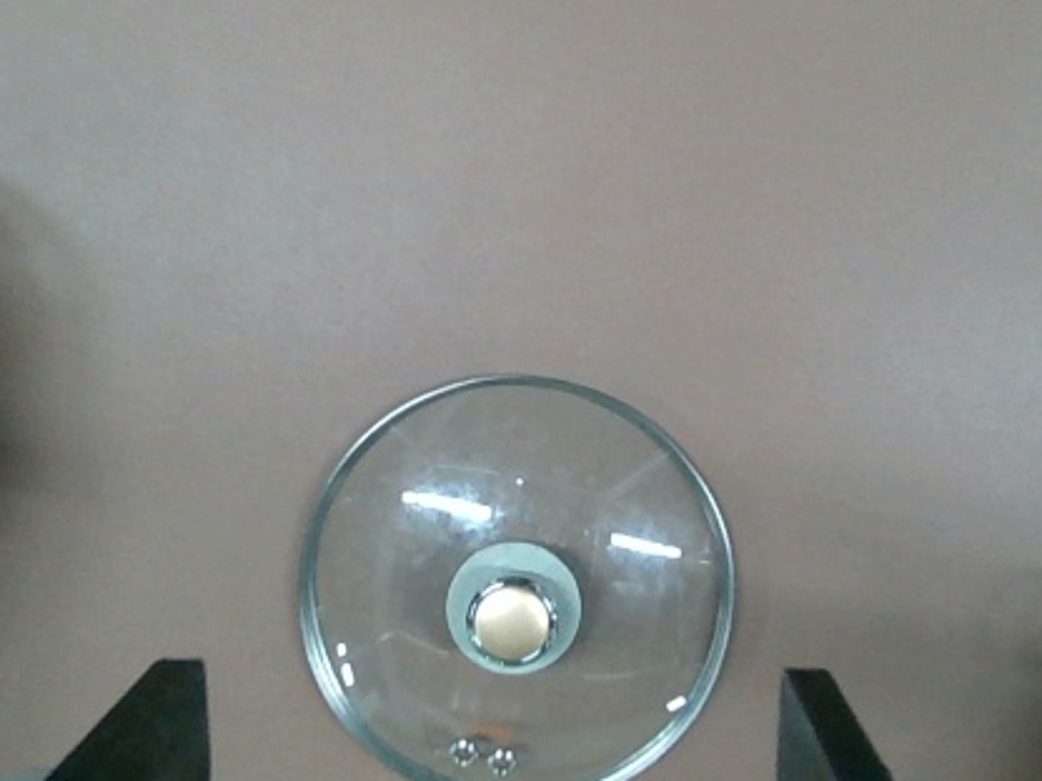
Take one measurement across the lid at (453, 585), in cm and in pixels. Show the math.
Real size ~ 23.7 cm
Opposite edges: (305, 575), (729, 605)
Size in the image = sqrt((729 - 305)**2 + (605 - 575)**2) = 425 px
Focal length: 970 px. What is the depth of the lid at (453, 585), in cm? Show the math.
Distance from the camera = focal length * real size / size in the image = 970 * 23.7 / 425 = 54.1 cm
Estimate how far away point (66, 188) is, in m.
0.537
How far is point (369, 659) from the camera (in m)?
0.541
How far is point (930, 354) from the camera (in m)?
0.541
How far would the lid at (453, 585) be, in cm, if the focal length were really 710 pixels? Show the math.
Distance from the camera = focal length * real size / size in the image = 710 * 23.7 / 425 = 39.6 cm
